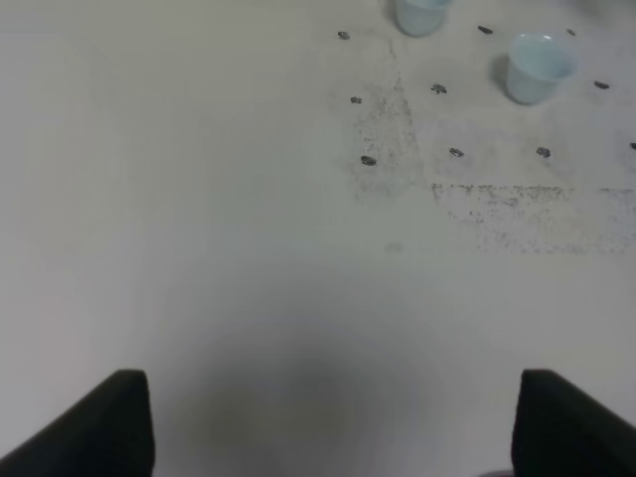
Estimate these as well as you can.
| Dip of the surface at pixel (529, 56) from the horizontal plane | 48 degrees |
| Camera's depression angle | 56 degrees |
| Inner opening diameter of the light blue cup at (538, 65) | 0.05 m |
